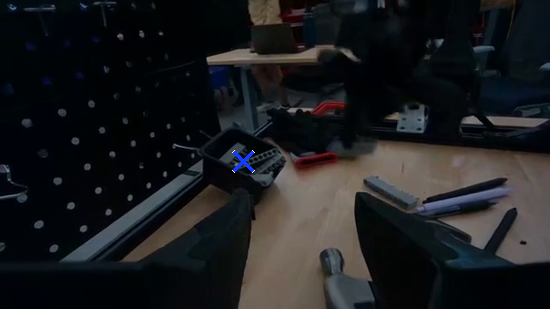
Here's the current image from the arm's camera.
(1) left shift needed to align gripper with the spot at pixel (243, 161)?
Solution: yes
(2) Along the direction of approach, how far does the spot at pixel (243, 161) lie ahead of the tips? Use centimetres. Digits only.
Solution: 29.9
